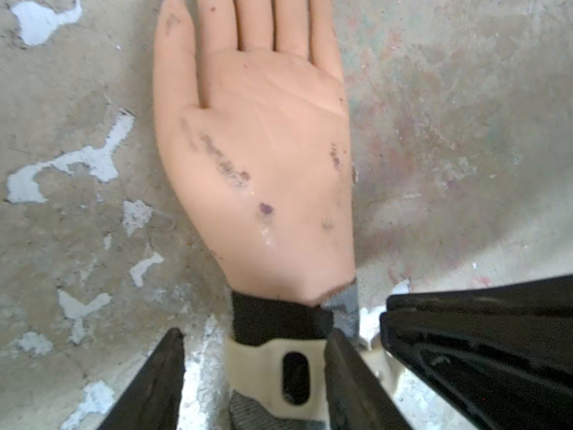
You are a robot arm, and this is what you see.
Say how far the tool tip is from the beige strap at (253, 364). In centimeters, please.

1.2 cm

